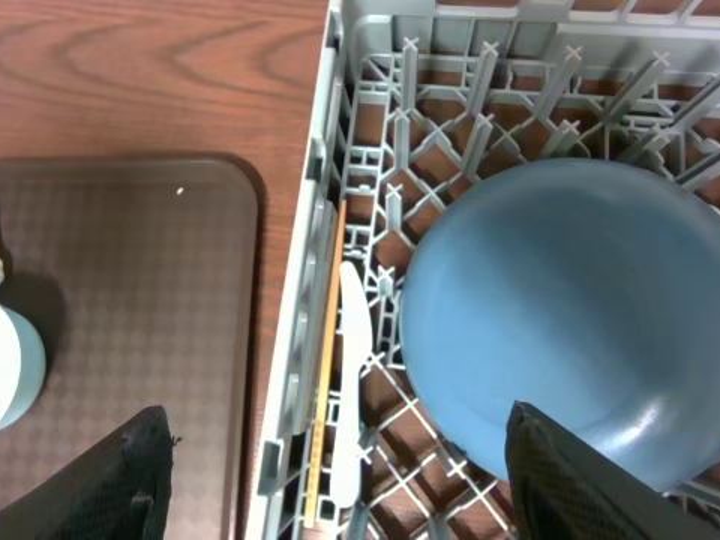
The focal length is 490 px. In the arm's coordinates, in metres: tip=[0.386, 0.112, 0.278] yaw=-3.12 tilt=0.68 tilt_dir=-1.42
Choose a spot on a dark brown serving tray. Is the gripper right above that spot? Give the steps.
Dark brown serving tray: pixel (125, 237)
Where the gripper would land: (383, 404)
Error right in the image ~ -0.218 m
Error up in the image ~ 0.136 m
Image right, in the arm's axes = (cos(yaw), sin(yaw)) = (cos(-3.12), sin(-3.12)) = (-1.000, -0.022)
Image up, in the arm's axes = (-sin(yaw), cos(yaw)) = (0.022, -1.000)
Move = error right * image right + error up * image up = -0.218 * (-1.000, -0.022) + 0.136 * (0.022, -1.000) = (0.221, -0.131) m
New position = tip + move = (0.386, 0.112) + (0.221, -0.131) = (0.607, -0.019) m
Distance to move = sqrt(0.221**2 + (-0.131)**2) = 0.257 m
Lined up (within 0.02 m)? 0.257 >= 0.02, so no
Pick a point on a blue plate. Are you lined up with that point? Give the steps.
Blue plate: pixel (584, 309)
Where the gripper would land: (383, 404)
Error right in the image ~ 0.102 m
Error up in the image ~ 0.049 m
Image right, in the arm's axes = (cos(yaw), sin(yaw)) = (cos(-3.12), sin(-3.12)) = (-1.000, -0.022)
Image up, in the arm's axes = (-sin(yaw), cos(yaw)) = (0.022, -1.000)
Move = error right * image right + error up * image up = 0.102 * (-1.000, -0.022) + 0.049 * (0.022, -1.000) = (-0.101, -0.051) m
New position = tip + move = (0.386, 0.112) + (-0.101, -0.051) = (0.285, 0.061) m
Distance to move = sqrt((-0.101)**2 + (-0.051)**2) = 0.113 m
Lined up (within 0.02 m)? 0.113 >= 0.02, so no
